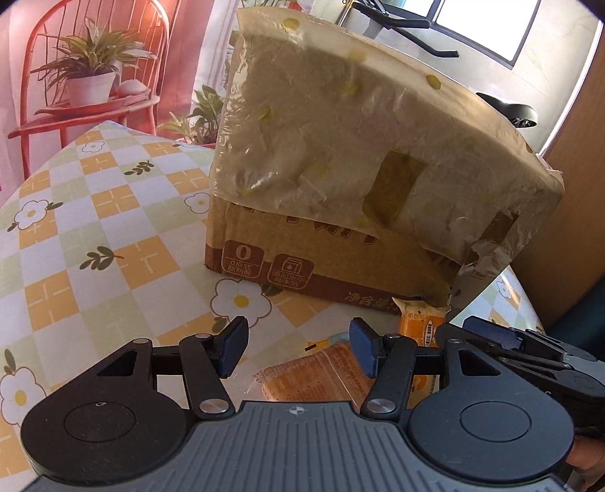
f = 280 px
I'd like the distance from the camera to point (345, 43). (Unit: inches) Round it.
I'd estimate 5 inches.
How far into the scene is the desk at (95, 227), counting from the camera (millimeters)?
It's roughly 257 millimeters from the lens.
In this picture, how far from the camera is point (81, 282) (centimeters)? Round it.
The depth is 21 centimeters.
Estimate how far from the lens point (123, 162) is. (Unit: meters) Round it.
Its depth is about 0.34 meters.
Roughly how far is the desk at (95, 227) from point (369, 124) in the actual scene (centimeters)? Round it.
Around 29 centimeters.
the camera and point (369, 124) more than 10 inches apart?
no
